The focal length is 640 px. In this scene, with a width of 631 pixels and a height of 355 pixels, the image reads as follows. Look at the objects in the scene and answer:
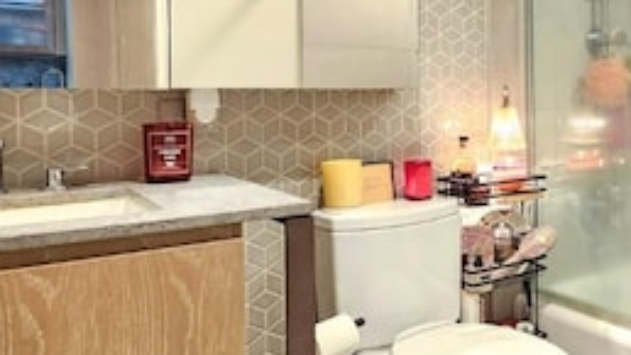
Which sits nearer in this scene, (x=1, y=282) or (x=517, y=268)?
(x=1, y=282)

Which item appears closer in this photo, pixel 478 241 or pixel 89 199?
pixel 89 199

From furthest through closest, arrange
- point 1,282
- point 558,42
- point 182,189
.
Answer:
1. point 558,42
2. point 182,189
3. point 1,282

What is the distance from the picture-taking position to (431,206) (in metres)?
1.70

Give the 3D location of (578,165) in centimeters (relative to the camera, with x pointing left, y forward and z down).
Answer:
(-89, 206, -4)

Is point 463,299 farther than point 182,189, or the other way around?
point 463,299

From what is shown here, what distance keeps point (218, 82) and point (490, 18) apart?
922 millimetres

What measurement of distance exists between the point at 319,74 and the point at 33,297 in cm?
94

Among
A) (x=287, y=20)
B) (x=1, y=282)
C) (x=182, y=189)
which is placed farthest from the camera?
(x=287, y=20)

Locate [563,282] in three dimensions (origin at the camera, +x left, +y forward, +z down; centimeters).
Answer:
(-84, 208, 36)

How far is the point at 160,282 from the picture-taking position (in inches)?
41.7

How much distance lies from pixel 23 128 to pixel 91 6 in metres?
0.29

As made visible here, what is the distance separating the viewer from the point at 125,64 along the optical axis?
1.57m

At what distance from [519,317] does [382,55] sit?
3.36ft

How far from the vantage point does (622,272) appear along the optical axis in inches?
75.3

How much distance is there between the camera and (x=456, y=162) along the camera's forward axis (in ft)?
6.45

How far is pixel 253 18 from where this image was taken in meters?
1.69

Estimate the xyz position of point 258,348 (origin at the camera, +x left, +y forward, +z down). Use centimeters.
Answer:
(12, 176, 42)

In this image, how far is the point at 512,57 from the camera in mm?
2072

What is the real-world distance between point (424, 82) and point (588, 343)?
0.94m

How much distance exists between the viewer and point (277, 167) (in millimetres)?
1749

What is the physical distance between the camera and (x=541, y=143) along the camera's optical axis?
212 centimetres

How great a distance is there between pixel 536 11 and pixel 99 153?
1401mm
